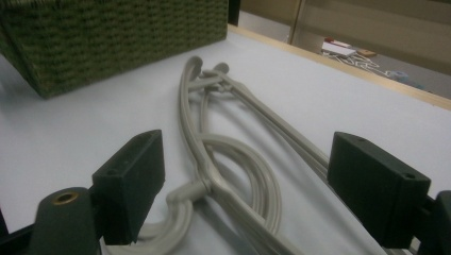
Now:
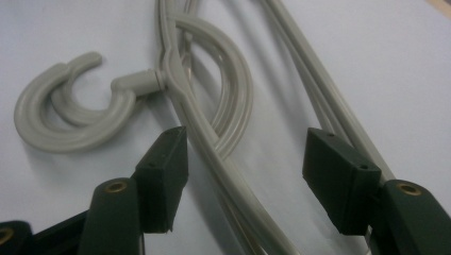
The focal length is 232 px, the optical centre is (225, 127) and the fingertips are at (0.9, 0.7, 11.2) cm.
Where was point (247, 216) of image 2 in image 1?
out of view
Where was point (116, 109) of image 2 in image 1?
[181, 218]
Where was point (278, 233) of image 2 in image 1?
out of view
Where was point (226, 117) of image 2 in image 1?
[261, 203]
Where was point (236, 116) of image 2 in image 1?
[272, 199]
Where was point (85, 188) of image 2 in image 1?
out of view
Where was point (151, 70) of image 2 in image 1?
[195, 180]
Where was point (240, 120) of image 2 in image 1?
[276, 201]
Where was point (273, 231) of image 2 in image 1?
out of view
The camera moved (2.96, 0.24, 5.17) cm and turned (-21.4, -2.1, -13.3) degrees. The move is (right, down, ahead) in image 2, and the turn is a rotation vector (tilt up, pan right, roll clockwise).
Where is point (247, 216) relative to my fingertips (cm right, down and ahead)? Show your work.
Same point in image 1: out of view, so can't triangulate
Depth by eye ≈ 11.6 cm
Right of the camera = (x − centre x) × depth ÷ focal length = (247 − 225) × 11.6 ÷ 232 = 1.1 cm
Down from the camera = (y − centre y) × depth ÷ focal length = (216 − 127) × 11.6 ÷ 232 = 4.4 cm
From the fingertips = (right, down, depth) − fingertips = (1.1, 4.4, 11.6) − (0.9, 0.7, 11.2) = (0.2, 3.7, 0.4) cm
Would the fingertips close on that exact spot? no
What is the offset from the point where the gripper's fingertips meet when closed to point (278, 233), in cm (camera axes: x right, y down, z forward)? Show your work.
Same point in image 1: out of view, so can't triangulate
Depth by eye ≈ 11.6 cm
Right of the camera = (x − centre x) × depth ÷ focal length = (278 − 225) × 11.6 ÷ 232 = 2.6 cm
Down from the camera = (y − centre y) × depth ÷ focal length = (233 − 127) × 11.6 ÷ 232 = 5.3 cm
From the fingertips = (right, down, depth) − fingertips = (2.6, 5.3, 11.6) − (0.9, 0.7, 11.2) = (1.7, 4.6, 0.4) cm
Would the fingertips close on that exact spot? no
